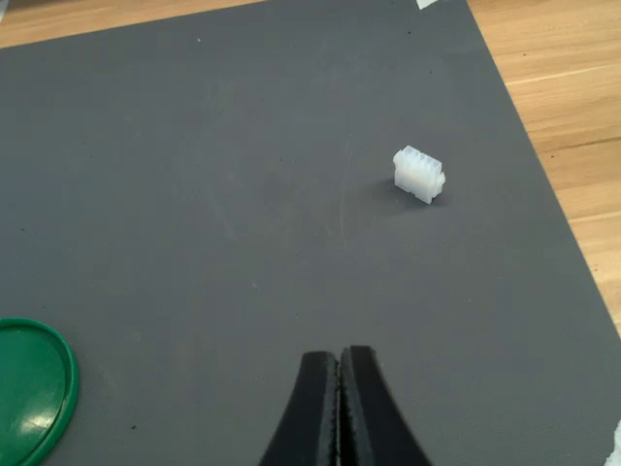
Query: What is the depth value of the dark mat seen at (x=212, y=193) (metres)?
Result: Roughly 0.349 metres.
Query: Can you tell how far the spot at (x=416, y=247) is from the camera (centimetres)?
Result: The spot at (x=416, y=247) sits about 31.1 centimetres away.
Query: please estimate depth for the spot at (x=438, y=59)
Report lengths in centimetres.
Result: Its depth is about 39.1 centimetres.
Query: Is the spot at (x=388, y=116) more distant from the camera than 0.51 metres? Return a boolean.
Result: false
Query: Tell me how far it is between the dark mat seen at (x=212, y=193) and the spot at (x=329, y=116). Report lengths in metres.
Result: My estimate is 0.089 metres.
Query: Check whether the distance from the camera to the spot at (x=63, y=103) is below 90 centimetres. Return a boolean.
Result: true
